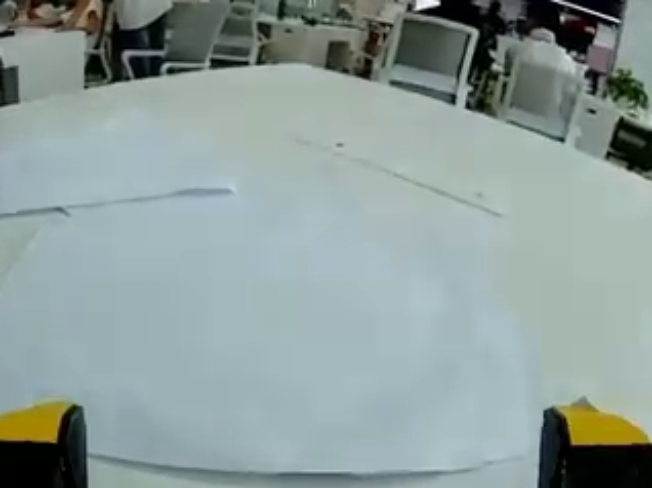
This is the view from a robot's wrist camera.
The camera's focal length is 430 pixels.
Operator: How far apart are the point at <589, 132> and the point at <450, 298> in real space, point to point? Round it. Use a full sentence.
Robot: The Euclidean distance from the point at <589, 132> to the point at <450, 298> measures 294cm.
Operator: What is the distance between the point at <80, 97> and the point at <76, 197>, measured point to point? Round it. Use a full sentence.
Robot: The actual distance between the point at <80, 97> and the point at <76, 197> is close to 42cm.
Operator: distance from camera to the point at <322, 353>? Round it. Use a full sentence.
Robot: The point at <322, 353> appears at a camera distance of 25cm.
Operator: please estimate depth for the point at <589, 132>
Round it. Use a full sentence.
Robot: The point at <589, 132> appears at a camera distance of 253cm.
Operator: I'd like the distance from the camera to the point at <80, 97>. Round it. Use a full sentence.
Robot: The range from the camera to the point at <80, 97> is 65cm.
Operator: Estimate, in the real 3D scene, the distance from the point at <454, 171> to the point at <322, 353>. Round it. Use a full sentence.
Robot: A straight line from the point at <454, 171> to the point at <322, 353> would be 39cm long.
